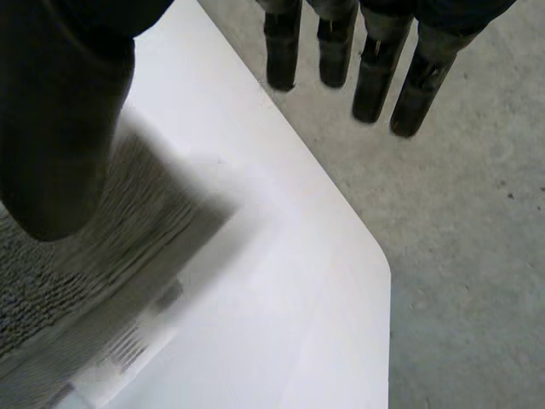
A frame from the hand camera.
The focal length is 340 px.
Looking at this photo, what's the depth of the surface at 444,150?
50.8 centimeters
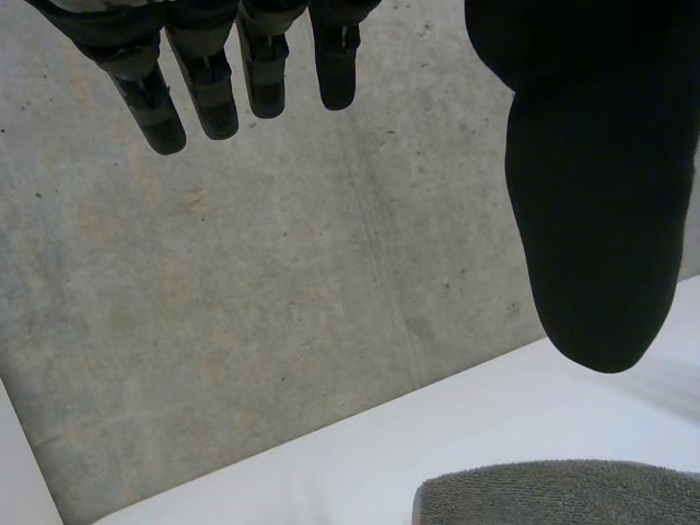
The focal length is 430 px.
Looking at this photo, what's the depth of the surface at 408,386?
72.6 centimeters
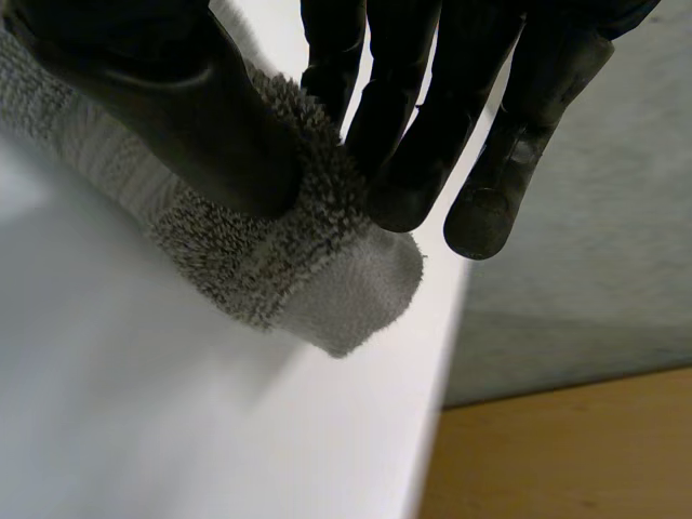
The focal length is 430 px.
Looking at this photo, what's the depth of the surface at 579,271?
71.2 centimeters
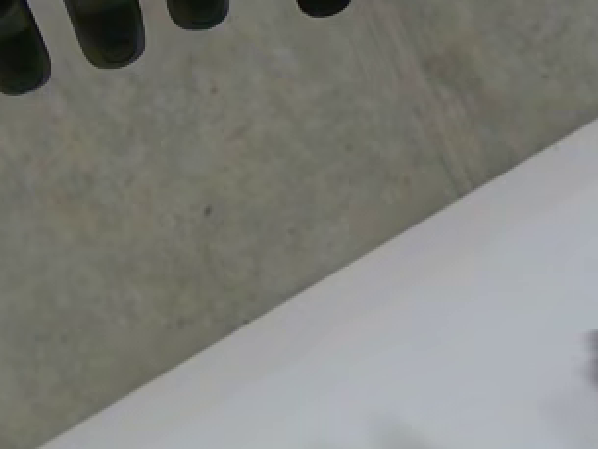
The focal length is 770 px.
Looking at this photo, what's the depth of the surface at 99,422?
61.3 centimeters
